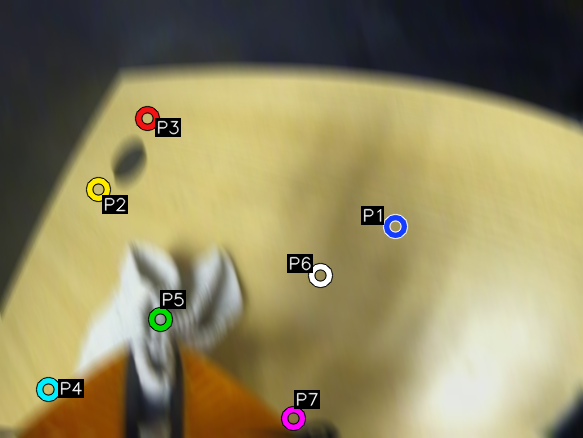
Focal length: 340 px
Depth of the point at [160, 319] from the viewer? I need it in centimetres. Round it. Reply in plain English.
That's 16 centimeters.
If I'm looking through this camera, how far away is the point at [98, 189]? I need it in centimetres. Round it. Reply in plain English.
34 centimeters or so.
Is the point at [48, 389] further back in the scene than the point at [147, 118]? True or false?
False
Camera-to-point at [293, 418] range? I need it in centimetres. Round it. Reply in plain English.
Depth: 18 centimeters.
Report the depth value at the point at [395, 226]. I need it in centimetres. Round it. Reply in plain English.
22 centimeters.
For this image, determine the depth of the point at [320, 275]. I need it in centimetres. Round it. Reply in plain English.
Maybe 22 centimeters.
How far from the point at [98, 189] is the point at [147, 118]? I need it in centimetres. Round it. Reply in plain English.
Roughly 12 centimeters in a straight line.
